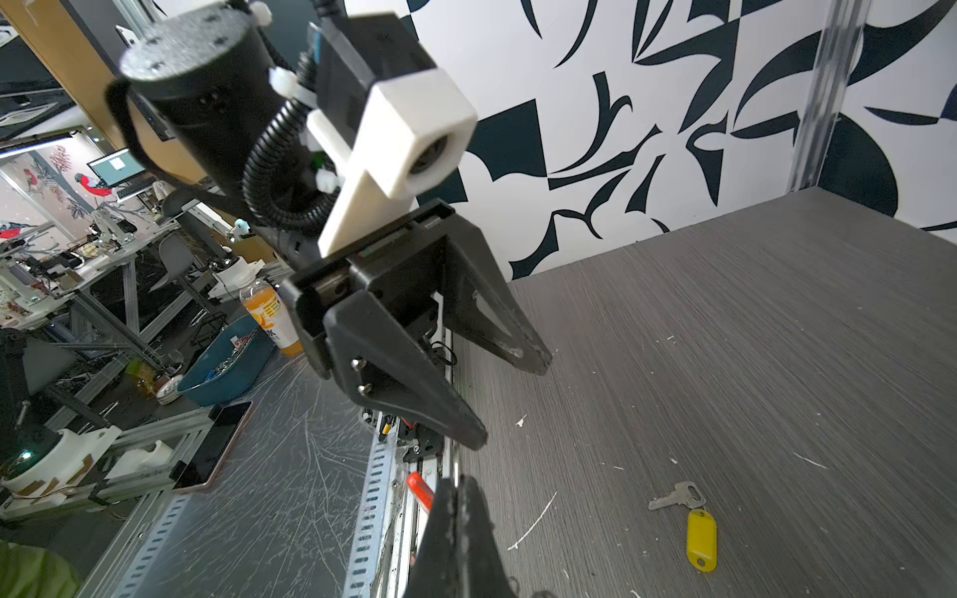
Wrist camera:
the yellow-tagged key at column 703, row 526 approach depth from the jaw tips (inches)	5.1
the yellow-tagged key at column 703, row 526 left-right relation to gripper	right
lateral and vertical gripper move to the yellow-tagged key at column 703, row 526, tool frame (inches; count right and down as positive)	9.3, 9.1
